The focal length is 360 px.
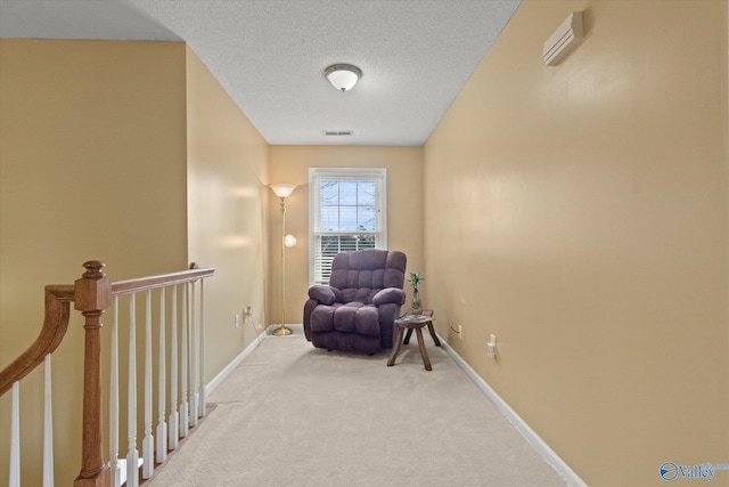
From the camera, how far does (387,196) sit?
4.95 meters

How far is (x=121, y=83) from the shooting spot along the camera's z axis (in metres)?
2.46

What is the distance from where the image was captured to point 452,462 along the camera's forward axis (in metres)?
1.78

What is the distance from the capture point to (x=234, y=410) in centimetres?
240

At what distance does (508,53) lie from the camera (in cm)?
222

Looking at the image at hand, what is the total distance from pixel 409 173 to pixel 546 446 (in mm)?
3766

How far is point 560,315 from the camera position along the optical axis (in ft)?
5.42

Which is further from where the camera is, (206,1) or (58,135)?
(58,135)

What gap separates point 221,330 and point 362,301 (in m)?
1.62

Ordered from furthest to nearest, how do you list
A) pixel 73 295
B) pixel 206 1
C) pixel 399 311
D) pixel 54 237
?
pixel 399 311 > pixel 54 237 > pixel 206 1 > pixel 73 295

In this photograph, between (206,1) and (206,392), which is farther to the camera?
(206,392)

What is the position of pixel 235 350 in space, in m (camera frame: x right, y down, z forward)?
(-1.20, 0.99, 3.35)

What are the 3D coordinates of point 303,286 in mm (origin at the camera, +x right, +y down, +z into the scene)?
(-830, 590, 4918)

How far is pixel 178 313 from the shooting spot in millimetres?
2400

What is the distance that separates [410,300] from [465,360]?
5.76 ft

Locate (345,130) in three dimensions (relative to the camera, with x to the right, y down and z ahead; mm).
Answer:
(-224, -1346, 4309)

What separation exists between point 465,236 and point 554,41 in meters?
1.70

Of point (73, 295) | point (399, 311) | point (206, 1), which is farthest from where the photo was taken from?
point (399, 311)

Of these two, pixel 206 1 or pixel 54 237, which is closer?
pixel 206 1

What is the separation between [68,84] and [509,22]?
2.92 m

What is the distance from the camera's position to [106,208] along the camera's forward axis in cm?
245

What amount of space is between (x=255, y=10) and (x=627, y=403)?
2.61 m

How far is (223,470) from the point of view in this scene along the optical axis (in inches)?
68.7
